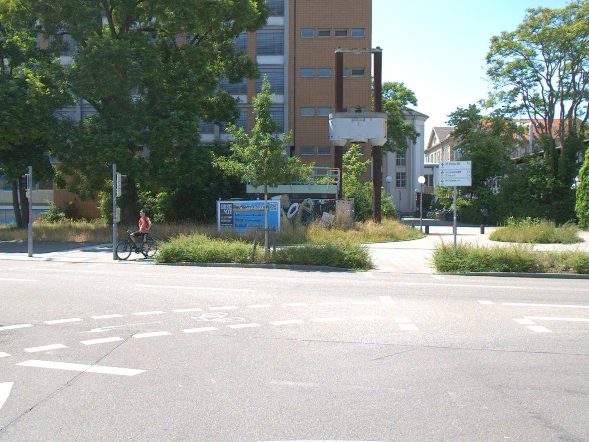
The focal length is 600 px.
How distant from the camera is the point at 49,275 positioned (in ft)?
57.1

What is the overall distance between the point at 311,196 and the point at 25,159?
15196mm

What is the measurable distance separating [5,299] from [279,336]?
270 inches

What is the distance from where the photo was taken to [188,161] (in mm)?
32829

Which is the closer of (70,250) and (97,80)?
(70,250)

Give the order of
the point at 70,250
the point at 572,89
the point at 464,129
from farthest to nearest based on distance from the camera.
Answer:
the point at 464,129, the point at 572,89, the point at 70,250

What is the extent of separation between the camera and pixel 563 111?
47163mm

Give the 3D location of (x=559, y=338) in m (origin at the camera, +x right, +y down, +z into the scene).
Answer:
(3.60, 1.52, 8.17)

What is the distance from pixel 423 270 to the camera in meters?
19.2

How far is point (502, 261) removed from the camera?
60.4 ft

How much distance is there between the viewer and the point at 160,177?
32005 mm

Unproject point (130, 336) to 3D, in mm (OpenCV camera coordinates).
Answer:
(-2246, 1494, 8220)

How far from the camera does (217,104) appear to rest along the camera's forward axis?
38528 mm

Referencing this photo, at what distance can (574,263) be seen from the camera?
18.0 meters

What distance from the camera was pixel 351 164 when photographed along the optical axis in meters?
47.5

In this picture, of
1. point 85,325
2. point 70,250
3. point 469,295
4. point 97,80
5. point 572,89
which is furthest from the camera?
point 572,89

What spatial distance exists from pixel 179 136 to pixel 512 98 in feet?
92.2

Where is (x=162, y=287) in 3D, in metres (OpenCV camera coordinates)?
(-3.16, 1.51, 14.40)

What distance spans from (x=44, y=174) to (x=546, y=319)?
2725cm

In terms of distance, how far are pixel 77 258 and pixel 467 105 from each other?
43.9 m

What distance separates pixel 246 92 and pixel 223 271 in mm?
42337

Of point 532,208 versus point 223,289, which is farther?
point 532,208

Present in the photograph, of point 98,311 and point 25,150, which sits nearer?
point 98,311
